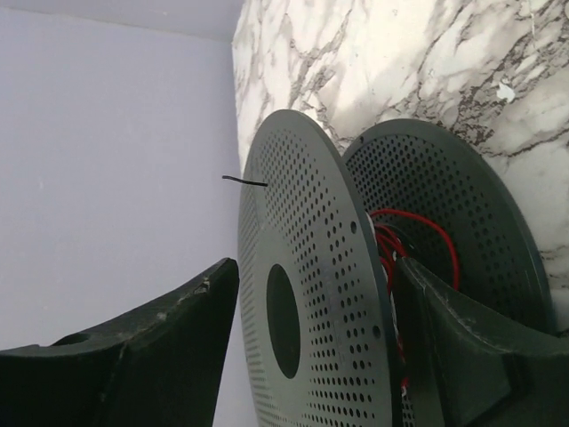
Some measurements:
What is the Euclidean distance from the gripper fingertips to the spool seen at (x=312, y=294)? Answer "n/a" if you can't see it.
My estimate: 1.2 cm.
